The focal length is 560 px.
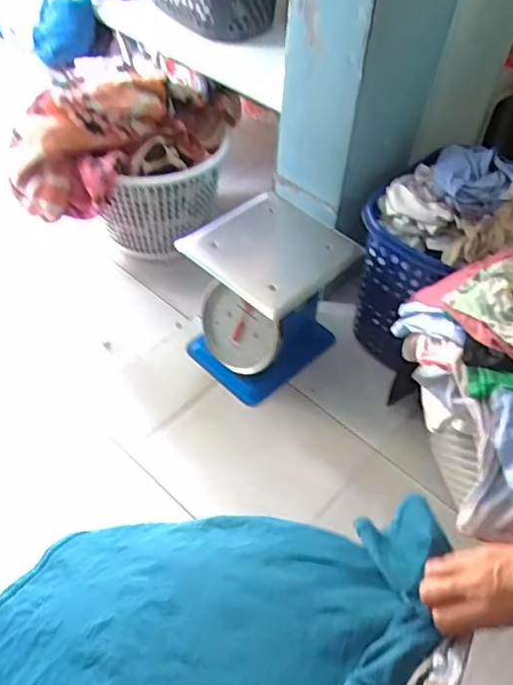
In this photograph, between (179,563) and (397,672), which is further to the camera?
(179,563)

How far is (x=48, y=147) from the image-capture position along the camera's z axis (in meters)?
1.45

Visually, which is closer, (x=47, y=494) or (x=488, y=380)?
(x=488, y=380)

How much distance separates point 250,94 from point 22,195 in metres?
0.66

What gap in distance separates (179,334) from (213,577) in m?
0.98

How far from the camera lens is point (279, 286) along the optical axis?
1163mm

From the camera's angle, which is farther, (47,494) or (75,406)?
(75,406)

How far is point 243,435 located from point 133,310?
531mm

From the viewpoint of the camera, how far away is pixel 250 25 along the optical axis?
1.57 m

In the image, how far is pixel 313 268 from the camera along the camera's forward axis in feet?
3.93

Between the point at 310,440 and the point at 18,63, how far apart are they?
1479 millimetres

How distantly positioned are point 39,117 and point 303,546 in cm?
128.4

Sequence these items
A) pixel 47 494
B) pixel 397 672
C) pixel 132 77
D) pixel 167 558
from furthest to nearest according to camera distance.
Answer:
pixel 132 77
pixel 47 494
pixel 167 558
pixel 397 672

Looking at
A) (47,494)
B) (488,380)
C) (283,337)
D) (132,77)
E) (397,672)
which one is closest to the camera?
(397,672)

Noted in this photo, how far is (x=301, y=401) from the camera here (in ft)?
4.35

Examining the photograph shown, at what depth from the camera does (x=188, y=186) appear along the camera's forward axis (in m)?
1.53

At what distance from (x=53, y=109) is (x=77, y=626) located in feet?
3.95

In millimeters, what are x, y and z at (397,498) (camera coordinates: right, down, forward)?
(298, 332, 1178)

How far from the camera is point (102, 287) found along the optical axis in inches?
63.57

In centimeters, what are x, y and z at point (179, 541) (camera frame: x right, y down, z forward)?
(-8.8, 22.7, 63.7)

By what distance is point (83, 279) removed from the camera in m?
1.66

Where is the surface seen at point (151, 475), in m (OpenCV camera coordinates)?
(-0.224, 0.284, 1.199)

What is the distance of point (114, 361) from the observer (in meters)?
1.49
